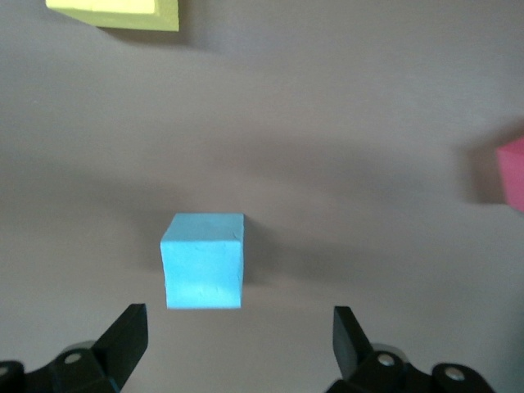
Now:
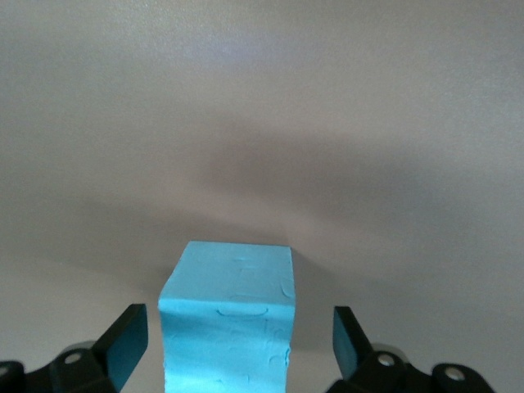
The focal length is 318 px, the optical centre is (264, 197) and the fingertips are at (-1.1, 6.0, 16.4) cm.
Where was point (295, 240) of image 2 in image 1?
[246, 208]
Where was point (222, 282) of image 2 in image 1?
[198, 232]
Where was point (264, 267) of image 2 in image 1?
[224, 224]
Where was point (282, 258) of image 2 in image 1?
[236, 219]
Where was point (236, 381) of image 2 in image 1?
[209, 292]
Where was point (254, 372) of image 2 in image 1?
[220, 285]
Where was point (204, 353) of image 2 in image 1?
[190, 273]
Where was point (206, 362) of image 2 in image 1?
[192, 278]
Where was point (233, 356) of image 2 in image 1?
[207, 275]
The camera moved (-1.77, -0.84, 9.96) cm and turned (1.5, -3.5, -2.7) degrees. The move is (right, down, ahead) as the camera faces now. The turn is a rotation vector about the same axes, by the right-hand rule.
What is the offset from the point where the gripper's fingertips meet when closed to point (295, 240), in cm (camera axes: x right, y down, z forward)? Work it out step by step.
Match in image 1: (246, 208)
Lens distortion: small
Without the rotation = (246, 208) rotated by (-1.5, 3.5, 2.7) degrees = (265, 216)
Disparity in x = 265 − 295 = -30 px
Pixels from centre = 265 − 264 = 1 px
Depth = (focal length × move right − pixels from centre × move ahead) / disparity = (318 × (-1.77) − 1 × 9.96) / (-30) = (-562.86 − 9.96) / (-30) = -572.82 / (-30) = 19.1 cm
Right of the camera = (x − centre x) × depth / focal length = (295 − 264) × 19.1 / 318 = 1.9 cm
Down from the camera = (y − centre y) × depth / focal length = (240 − 197) × 19.1 / 318 = 2.6 cm
Offset = (right, down, depth) − fingertips = (1.9, 2.6, 19.1) − (-1.1, 6.0, 16.4) = (3.0, -3.4, 2.7) cm
Would closing now pinch that exact spot? no
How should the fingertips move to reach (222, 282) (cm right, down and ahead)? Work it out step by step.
Match in image 1: (198, 232)
Lens distortion: small
Without the rotation = (198, 232) rotated by (-1.5, 3.5, 2.7) degrees = (216, 237)
Disparity in y = 237 − 282 = -45 px
Pixels from centre = 237 − 197 = 40 px
Depth = (focal length × move down − pixels from centre × move ahead) / disparity = (318 × (-0.84) − 40 × 9.96) / (-45) = (-267.12 − 398.4) / (-45) = -665.52 / (-45) = 14.8 cm
Right of the camera = (x − centre x) × depth / focal length = (222 − 264) × 14.8 / 318 = -2.0 cm
Down from the camera = (y − centre y) × depth / focal length = (282 − 197) × 14.8 / 318 = 4.0 cm
Offset = (right, down, depth) − fingertips = (-2.0, 4.0, 14.8) − (-1.1, 6.0, 16.4) = (-0.9, -2.0, -1.6) cm
Would closing now pinch that exact spot? no
